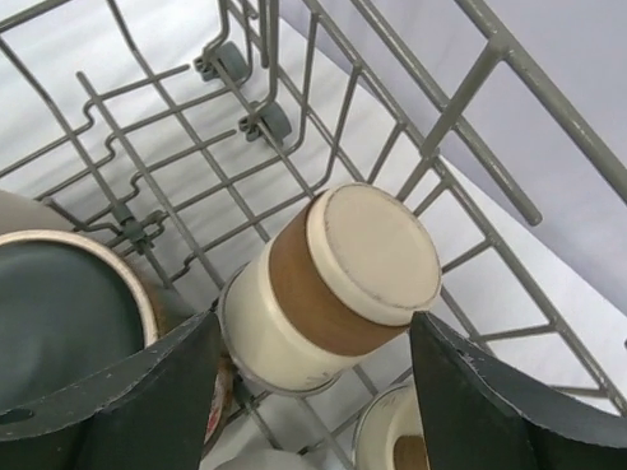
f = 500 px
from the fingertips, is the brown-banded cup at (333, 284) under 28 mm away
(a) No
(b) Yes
a
